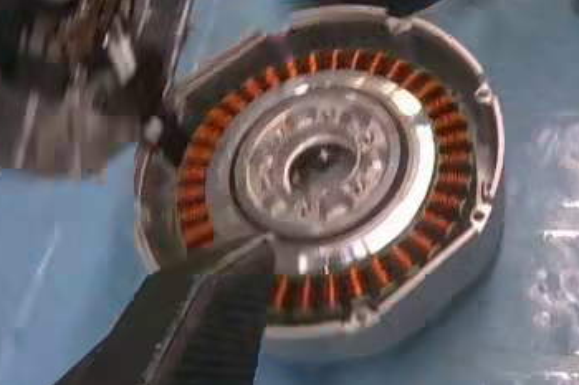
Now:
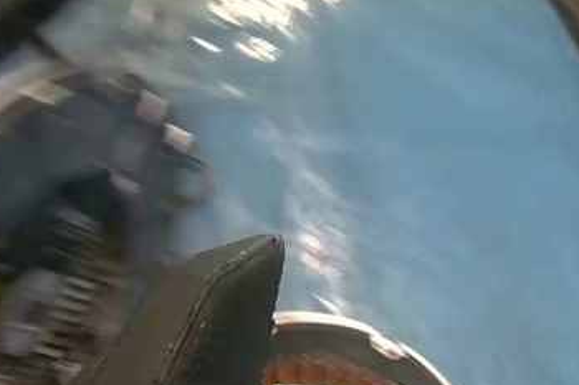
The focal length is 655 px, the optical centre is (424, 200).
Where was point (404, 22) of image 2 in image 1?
out of view
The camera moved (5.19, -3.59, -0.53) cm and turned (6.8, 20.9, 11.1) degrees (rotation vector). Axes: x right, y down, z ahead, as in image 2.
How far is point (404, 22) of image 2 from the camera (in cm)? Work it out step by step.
In image 1: out of view, so can't triangulate
Depth ≈ 29.2 cm
